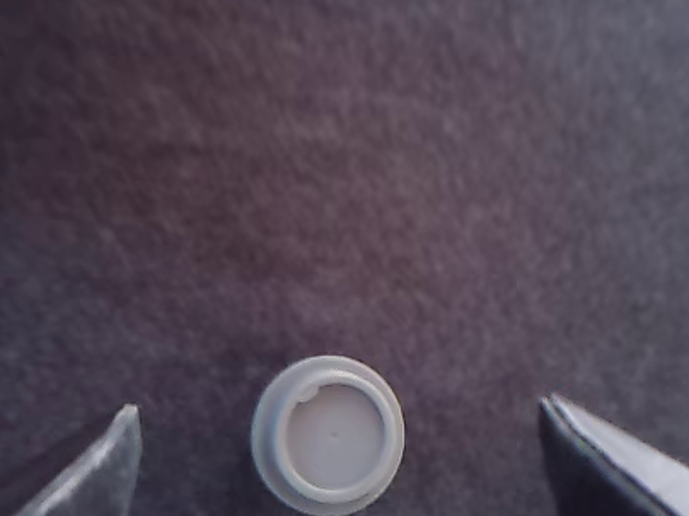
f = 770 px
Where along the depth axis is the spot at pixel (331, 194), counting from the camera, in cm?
About 24.5 cm.

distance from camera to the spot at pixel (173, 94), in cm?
The spot at pixel (173, 94) sits about 23.2 cm away.

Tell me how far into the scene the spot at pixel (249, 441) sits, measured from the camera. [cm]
That's 22.6 cm.

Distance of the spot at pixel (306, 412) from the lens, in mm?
The camera is 210 mm from the spot at pixel (306, 412).

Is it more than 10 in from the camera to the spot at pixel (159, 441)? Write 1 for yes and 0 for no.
0

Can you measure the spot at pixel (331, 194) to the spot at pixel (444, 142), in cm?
About 4.5 cm apart.

